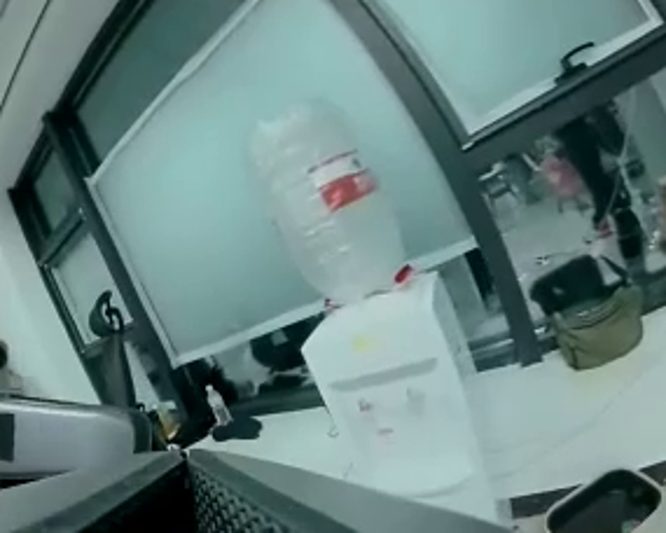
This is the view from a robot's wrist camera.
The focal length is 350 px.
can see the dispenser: Yep.
